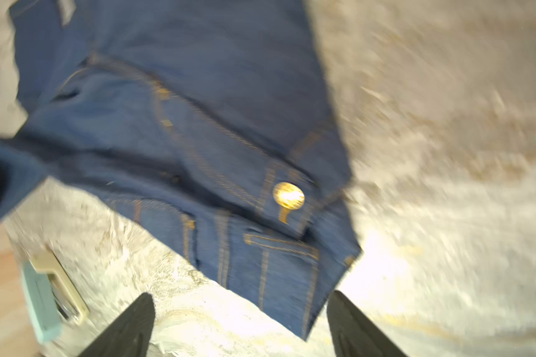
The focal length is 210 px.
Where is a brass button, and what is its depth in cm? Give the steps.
Position in the image: (288, 195)
Edge pixels: (273, 189), (303, 202)
Size in the image = sqrt((303 - 273)**2 + (202 - 189)**2) = 33 px
Real size ~ 2.7 cm
Depth = focal length * real size / size in the image = 210 * 2.7 / 33 = 17.2 cm
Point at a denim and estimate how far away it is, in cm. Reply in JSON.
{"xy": [171, 96], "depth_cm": 21.8}
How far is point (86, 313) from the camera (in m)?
0.371
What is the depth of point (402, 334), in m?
0.166
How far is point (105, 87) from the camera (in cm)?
25.0
